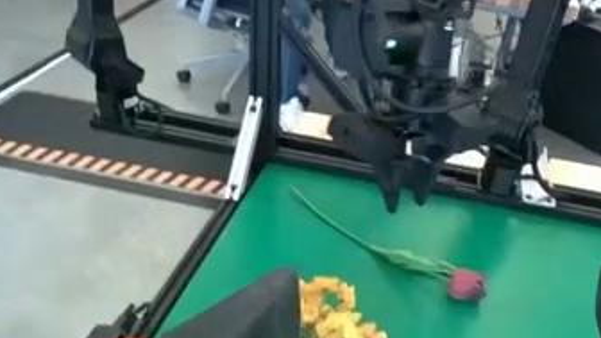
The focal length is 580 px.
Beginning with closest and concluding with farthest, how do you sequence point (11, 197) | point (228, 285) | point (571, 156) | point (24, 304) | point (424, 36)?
point (424, 36) < point (228, 285) < point (24, 304) < point (11, 197) < point (571, 156)

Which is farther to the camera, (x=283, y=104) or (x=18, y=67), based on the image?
(x=18, y=67)

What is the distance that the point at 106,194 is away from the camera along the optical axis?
2.255 m

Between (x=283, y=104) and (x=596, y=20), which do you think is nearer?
(x=283, y=104)

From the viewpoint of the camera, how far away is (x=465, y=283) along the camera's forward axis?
2.176ft

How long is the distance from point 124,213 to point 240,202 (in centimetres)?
144.0

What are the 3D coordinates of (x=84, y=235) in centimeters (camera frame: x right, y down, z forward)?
(-70.7, 22.5, 205.1)

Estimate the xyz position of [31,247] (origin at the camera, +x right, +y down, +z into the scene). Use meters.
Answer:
(-0.850, 0.257, 1.989)

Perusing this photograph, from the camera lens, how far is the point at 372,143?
58.3cm

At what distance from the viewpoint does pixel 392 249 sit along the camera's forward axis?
0.742 meters

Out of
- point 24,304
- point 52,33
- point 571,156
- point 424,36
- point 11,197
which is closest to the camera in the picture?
point 424,36

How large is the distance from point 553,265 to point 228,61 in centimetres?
270.3

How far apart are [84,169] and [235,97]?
2.794 feet

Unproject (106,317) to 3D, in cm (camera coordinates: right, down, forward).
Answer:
(-54.6, 42.8, 173.5)

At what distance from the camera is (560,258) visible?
751mm

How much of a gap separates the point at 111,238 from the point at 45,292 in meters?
0.284

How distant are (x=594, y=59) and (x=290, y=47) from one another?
236.9 centimetres

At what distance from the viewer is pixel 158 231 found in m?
2.080

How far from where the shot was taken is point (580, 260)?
749 mm

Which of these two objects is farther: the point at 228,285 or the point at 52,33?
the point at 52,33

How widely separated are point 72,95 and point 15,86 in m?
0.285

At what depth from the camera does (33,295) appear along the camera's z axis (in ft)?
5.912

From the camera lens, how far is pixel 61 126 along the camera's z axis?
2.664 m
